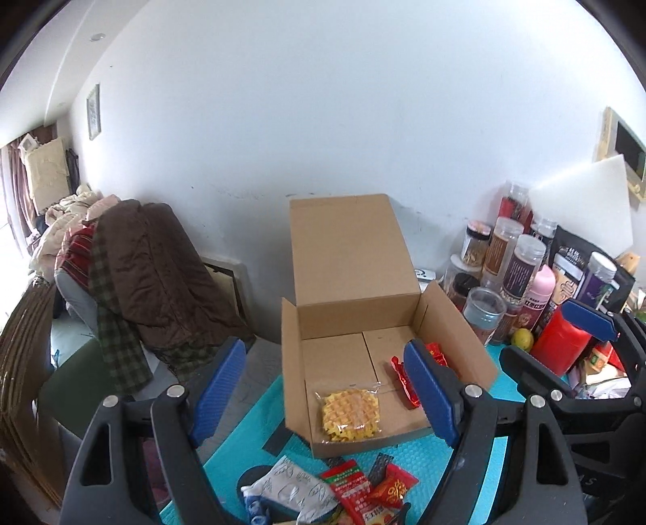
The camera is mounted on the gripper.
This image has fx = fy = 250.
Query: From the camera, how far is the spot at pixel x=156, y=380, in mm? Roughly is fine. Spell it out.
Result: Five hundred seventy-five millimetres.
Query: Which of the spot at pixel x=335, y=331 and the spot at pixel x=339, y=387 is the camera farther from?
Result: The spot at pixel x=335, y=331.
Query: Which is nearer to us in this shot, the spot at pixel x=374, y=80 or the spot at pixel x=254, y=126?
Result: The spot at pixel x=374, y=80.
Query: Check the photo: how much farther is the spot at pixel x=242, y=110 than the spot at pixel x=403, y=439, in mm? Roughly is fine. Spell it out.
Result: Three hundred two millimetres.
